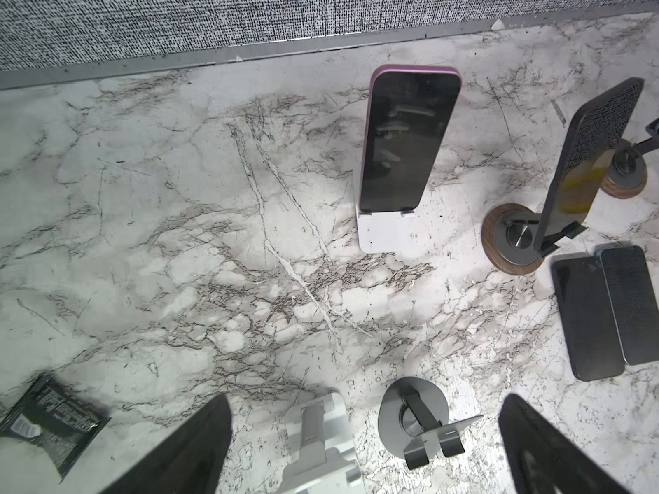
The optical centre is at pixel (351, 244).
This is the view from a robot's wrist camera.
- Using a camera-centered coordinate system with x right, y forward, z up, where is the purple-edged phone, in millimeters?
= 36, 211, 114
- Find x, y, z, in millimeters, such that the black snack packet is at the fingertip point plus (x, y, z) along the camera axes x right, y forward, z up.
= -297, 166, -95
